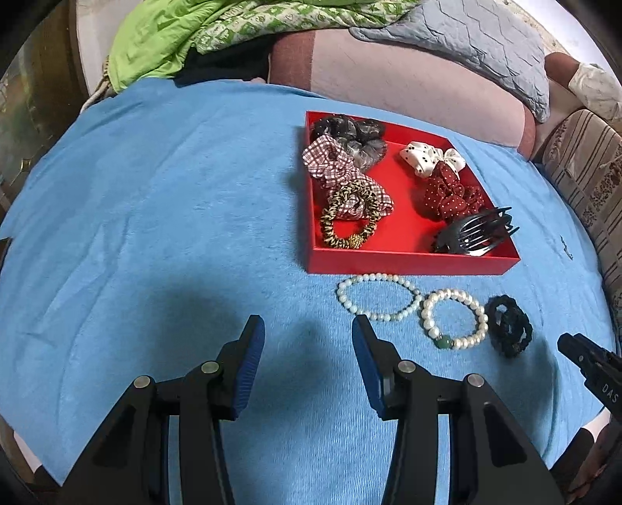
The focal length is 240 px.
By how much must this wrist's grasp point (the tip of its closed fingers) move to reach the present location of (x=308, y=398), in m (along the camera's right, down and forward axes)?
(0.000, 0.056, 0.008)

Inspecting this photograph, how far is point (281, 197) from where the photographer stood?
234 mm

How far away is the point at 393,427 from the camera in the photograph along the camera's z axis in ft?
0.42

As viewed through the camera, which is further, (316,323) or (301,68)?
(301,68)

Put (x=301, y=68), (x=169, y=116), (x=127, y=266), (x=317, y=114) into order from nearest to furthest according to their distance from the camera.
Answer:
(x=127, y=266) → (x=317, y=114) → (x=169, y=116) → (x=301, y=68)

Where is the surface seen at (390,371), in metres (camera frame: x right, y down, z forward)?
(0.028, 0.039, 0.074)

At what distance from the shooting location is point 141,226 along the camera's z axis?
193mm

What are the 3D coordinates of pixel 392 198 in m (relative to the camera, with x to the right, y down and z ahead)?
(0.094, -0.069, 0.254)

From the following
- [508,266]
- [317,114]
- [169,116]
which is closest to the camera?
[508,266]

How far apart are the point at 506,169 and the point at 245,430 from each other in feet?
2.07

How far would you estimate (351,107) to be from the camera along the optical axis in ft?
1.38

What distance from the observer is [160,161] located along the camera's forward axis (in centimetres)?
24.8

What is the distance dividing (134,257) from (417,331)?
25.3 centimetres

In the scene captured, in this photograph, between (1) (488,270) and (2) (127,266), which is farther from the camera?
(1) (488,270)

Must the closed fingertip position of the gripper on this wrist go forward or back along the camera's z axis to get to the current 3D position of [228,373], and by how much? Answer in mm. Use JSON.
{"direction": "back", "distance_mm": 56}

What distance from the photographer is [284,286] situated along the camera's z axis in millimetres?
182

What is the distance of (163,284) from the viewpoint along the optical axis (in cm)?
16.7

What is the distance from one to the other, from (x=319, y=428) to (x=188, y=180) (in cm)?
26.5

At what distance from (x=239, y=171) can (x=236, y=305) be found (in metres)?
0.16

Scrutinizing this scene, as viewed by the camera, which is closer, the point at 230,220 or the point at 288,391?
the point at 288,391

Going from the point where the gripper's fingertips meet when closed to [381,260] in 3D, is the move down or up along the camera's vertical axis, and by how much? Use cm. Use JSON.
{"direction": "up", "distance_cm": 3.5}

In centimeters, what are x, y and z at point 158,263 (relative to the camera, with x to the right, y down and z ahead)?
(-13.0, 0.4, 17.6)

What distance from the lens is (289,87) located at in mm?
417

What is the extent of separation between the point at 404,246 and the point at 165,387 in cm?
21.6

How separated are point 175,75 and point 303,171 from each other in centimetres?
50.2

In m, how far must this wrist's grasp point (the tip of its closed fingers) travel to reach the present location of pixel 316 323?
0.04

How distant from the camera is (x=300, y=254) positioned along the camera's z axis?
20.0 cm
